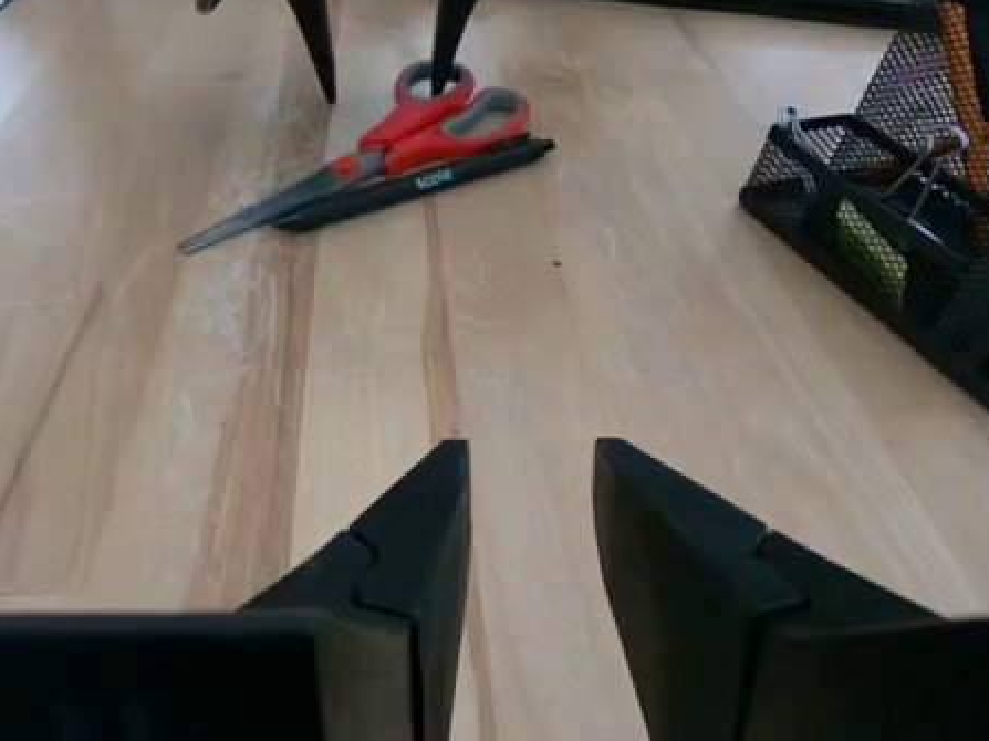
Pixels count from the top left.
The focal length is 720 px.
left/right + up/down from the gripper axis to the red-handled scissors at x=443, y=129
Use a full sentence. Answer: In the wrist camera view, aligning the jaws with the red-handled scissors at x=443, y=129 takes a move of 1.8 centimetres to the left and 3.5 centimetres up.
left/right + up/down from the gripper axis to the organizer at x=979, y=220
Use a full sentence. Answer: In the wrist camera view, aligning the jaws with the organizer at x=979, y=220 takes a move of 19.7 centimetres to the right and 0.4 centimetres up.
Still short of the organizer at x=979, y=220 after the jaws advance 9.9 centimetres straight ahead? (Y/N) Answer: Y
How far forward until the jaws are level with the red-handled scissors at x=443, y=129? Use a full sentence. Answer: Along the tool axis, the red-handled scissors at x=443, y=129 sit beyond the tool tip by 23.3 centimetres.
